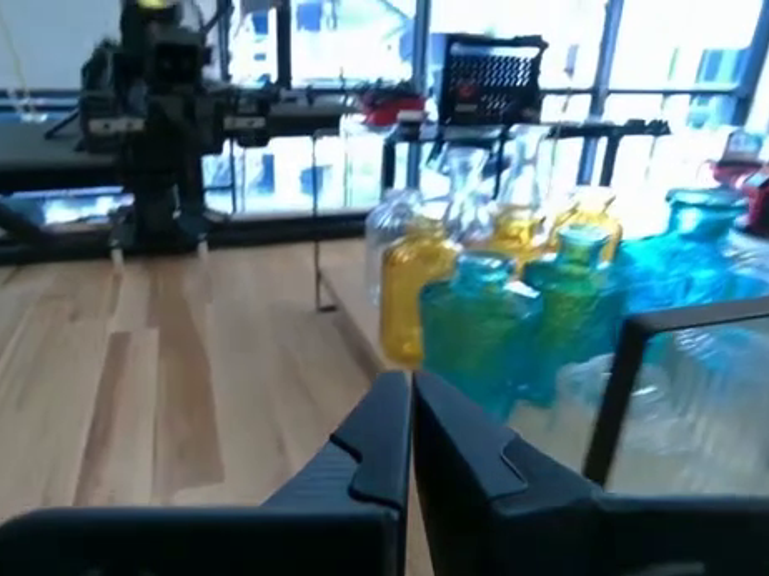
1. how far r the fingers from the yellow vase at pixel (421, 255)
Roughly 25.9 cm.
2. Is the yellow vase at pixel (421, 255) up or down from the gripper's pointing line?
Down.
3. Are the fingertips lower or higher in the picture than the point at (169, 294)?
Lower.
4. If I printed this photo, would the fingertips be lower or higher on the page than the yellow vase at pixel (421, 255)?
Lower.
